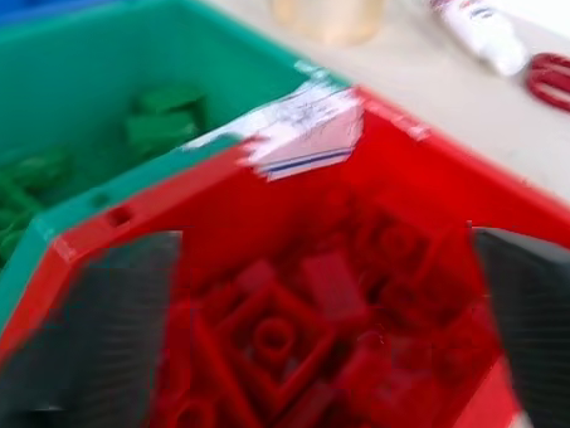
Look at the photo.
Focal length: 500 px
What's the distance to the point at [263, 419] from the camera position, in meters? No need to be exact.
0.16 m
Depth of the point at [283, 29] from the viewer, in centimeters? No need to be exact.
44 cm
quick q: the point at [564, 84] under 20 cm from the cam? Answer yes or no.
no
